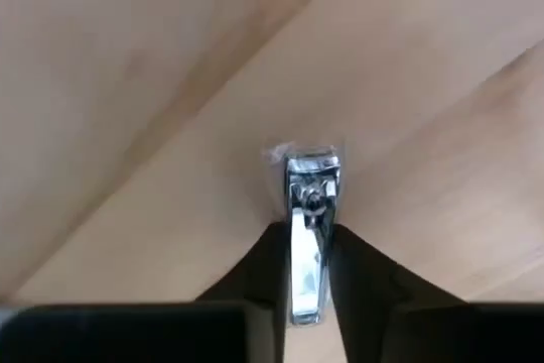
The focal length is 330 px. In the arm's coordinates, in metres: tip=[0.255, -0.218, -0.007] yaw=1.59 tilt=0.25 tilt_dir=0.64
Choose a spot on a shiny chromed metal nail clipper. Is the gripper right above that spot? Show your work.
Shiny chromed metal nail clipper: pixel (308, 227)
Going straight down, the gripper lands at: (308, 241)
Error right in the picture ≈ -0.001 m
Error up in the picture ≈ 0.008 m
Picture right, in the arm's axes = (cos(yaw), sin(yaw)) = (cos(1.59), sin(1.59)) = (-0.019, 1.000)
Picture up, in the arm's axes = (-sin(yaw), cos(yaw)) = (-1.000, -0.019)
Move = error right · picture right + error up · picture up = -0.001 · (-0.019, 1.000) + 0.008 · (-1.000, -0.019) = (-0.008, -0.001) m
Target = tip + move = (0.255, -0.218) + (-0.008, -0.001) = (0.247, -0.219) m
Distance to move = √((-0.008)² + (-0.001)²) = 0.008 m
Lined up (within 0.02 m)? 0.008 < 0.02, so yes
